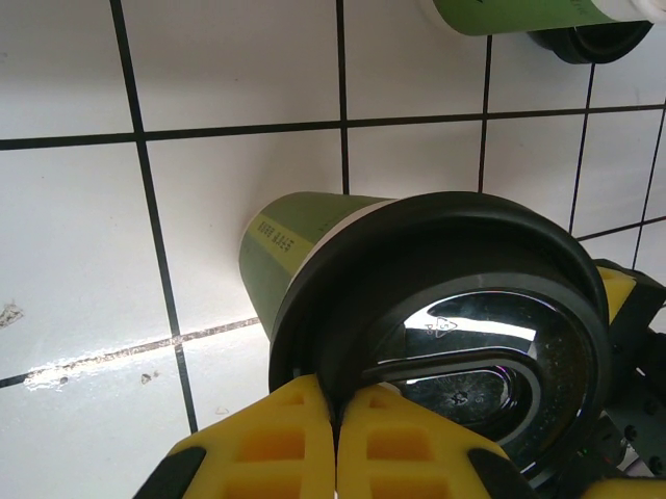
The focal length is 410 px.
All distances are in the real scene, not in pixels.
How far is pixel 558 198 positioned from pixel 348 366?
29.1 centimetres

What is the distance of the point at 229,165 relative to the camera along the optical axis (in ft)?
0.646

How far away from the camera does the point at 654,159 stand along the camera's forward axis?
13.77 inches

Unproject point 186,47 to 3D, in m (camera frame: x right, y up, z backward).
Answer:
(-0.062, 0.088, -0.176)

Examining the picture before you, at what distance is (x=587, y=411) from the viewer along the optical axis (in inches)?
3.89

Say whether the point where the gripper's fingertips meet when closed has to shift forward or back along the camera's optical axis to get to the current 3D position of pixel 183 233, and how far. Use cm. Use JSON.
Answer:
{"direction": "forward", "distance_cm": 10.2}

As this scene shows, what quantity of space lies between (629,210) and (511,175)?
15.5 centimetres

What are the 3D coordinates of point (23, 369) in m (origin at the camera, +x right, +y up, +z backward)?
(-0.137, -0.052, -0.181)

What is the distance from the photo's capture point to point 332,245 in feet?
0.283

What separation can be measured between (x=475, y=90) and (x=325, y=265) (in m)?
0.211

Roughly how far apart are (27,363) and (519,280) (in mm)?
204

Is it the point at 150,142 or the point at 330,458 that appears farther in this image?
the point at 150,142

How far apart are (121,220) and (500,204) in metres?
0.161

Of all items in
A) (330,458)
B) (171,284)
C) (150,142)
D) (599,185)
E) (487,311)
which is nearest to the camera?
(330,458)

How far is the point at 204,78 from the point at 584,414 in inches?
7.31

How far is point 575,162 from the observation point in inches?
12.06

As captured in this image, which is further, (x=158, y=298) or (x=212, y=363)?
(x=212, y=363)

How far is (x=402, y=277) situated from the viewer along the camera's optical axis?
0.266 feet

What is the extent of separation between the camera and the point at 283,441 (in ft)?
0.237

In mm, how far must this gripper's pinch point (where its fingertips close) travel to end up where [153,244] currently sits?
135

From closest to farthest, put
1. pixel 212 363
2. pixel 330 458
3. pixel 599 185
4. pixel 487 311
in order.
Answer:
pixel 330 458, pixel 487 311, pixel 212 363, pixel 599 185

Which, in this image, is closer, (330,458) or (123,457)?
(330,458)

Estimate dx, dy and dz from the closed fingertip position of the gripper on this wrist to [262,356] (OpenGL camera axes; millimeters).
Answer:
(-40, -25, -139)

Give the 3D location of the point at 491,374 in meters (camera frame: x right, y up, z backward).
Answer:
(0.038, -0.029, -0.096)

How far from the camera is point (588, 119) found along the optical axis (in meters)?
0.300

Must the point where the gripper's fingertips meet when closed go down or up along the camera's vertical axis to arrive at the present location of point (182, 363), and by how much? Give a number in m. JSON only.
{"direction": "down", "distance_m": 0.024}

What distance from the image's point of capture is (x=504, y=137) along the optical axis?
0.881ft
